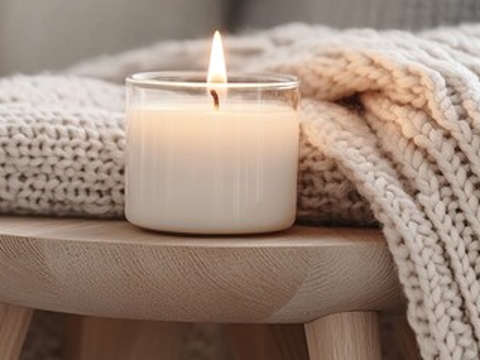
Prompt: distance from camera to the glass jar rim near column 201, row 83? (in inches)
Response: 52.0 in

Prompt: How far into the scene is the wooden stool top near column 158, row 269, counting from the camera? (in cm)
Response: 125.6 cm

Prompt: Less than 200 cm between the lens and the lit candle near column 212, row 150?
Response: yes

